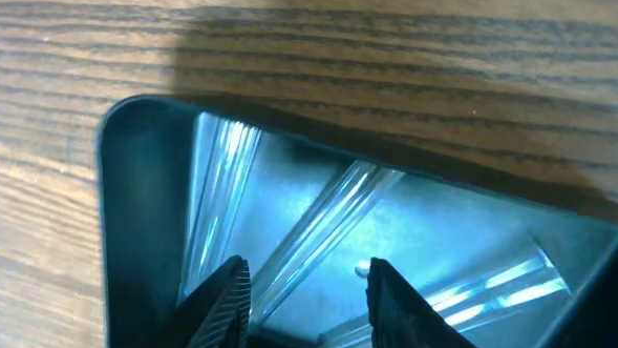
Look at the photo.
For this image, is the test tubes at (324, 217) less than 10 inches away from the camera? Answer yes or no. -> yes
